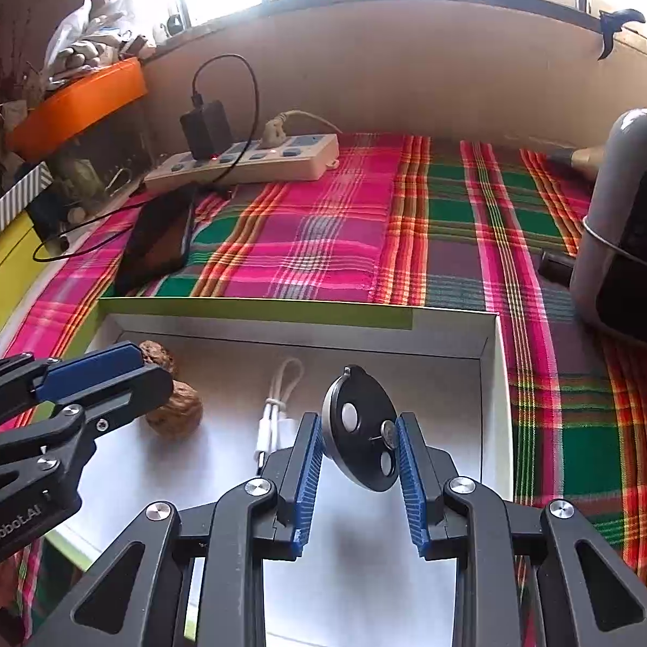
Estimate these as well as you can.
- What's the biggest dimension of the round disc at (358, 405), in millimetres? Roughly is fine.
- 43 millimeters
